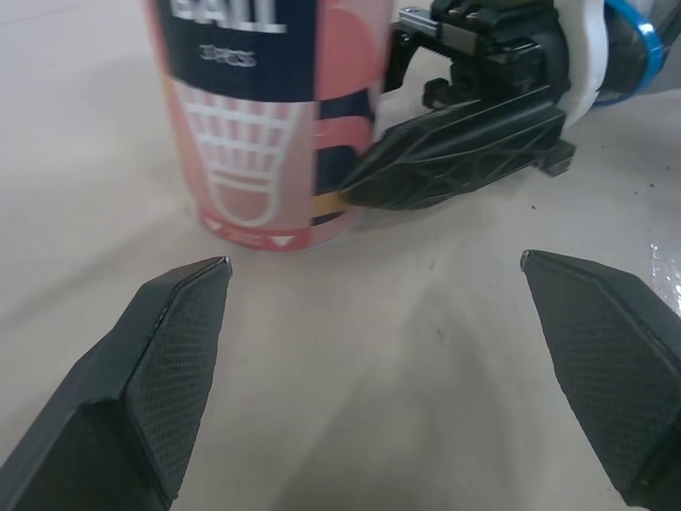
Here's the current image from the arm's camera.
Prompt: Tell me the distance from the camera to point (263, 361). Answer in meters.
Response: around 0.115 metres

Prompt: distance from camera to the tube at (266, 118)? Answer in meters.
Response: around 0.108 metres

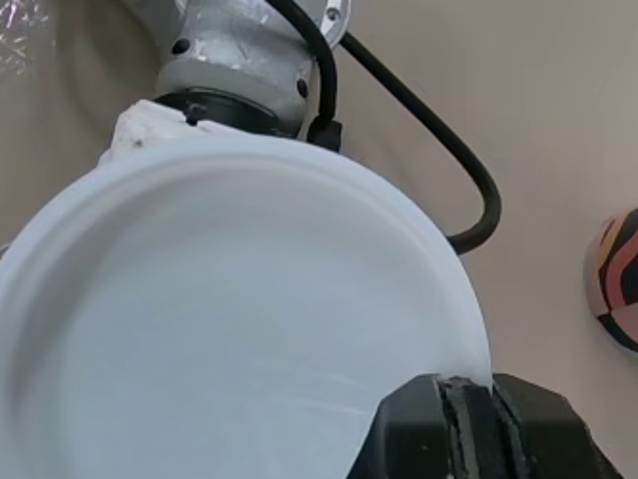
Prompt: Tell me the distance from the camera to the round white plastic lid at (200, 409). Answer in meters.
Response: around 0.104 metres

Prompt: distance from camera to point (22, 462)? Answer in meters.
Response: around 0.092 metres

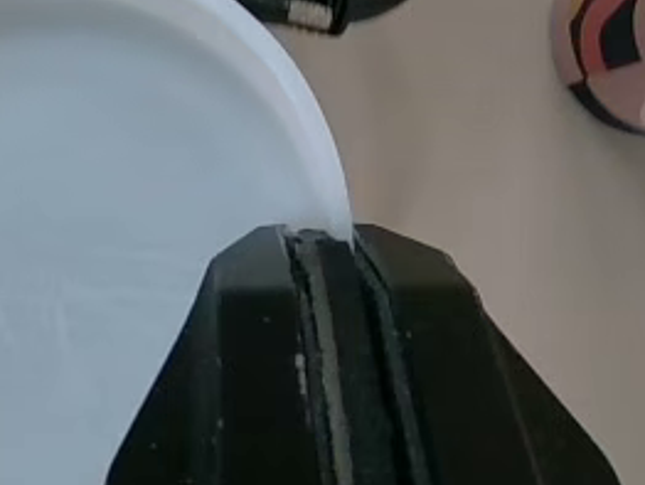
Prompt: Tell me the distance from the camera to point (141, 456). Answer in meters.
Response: around 0.065 metres

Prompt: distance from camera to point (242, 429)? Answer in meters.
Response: around 0.063 metres

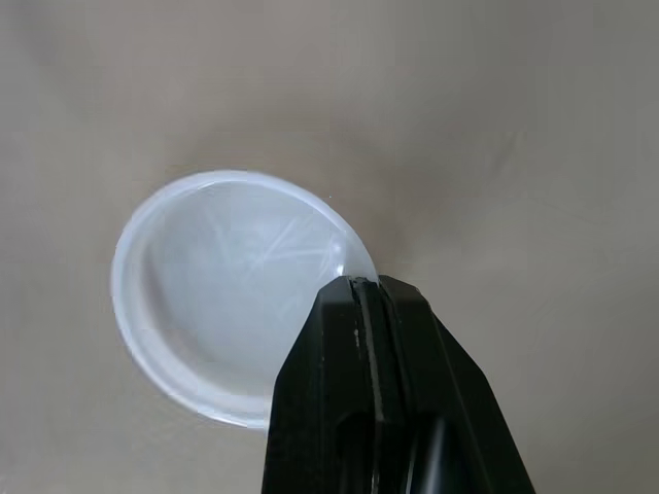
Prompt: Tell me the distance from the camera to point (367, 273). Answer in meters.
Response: around 0.094 metres

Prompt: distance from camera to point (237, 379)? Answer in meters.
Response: around 0.108 metres

